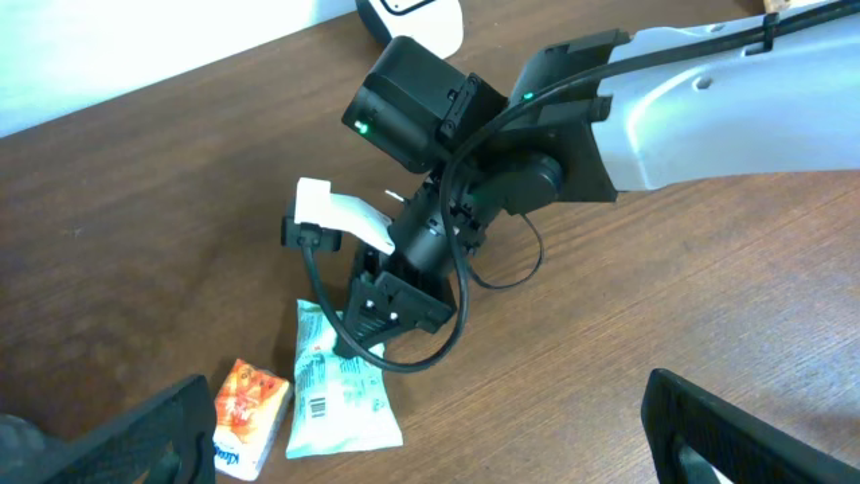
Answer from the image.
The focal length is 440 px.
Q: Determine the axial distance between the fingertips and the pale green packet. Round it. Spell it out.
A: Sixteen centimetres
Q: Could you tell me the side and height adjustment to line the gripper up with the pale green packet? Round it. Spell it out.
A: Left: six centimetres; down: nineteen centimetres
